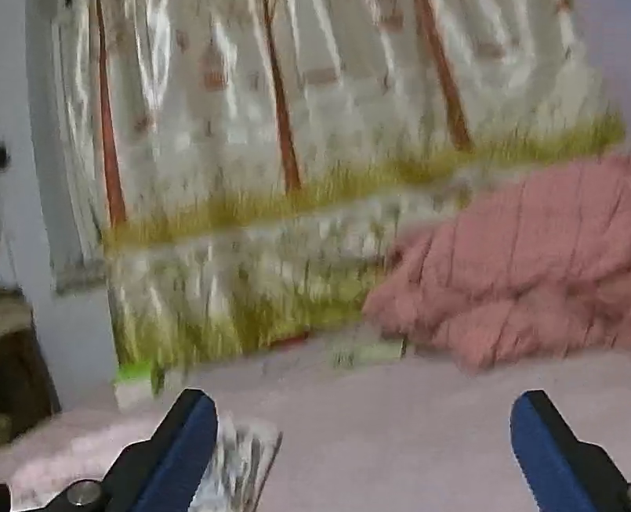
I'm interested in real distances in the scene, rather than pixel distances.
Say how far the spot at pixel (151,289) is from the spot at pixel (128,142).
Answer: Estimated: 40.0 cm.
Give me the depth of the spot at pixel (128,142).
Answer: Maybe 122.2 cm.
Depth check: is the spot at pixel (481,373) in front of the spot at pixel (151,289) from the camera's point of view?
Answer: yes
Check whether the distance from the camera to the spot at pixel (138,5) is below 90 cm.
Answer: no
